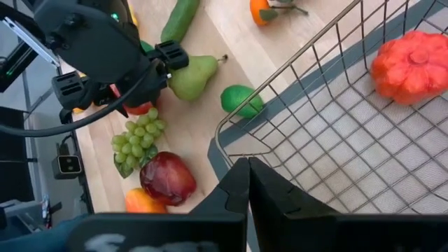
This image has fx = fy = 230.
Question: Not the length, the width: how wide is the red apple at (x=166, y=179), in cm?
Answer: 8.1cm

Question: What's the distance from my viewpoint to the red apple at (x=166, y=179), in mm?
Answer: 336mm

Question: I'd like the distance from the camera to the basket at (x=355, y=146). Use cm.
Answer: 29.5cm

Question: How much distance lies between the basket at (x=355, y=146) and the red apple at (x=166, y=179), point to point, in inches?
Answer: 10.5in

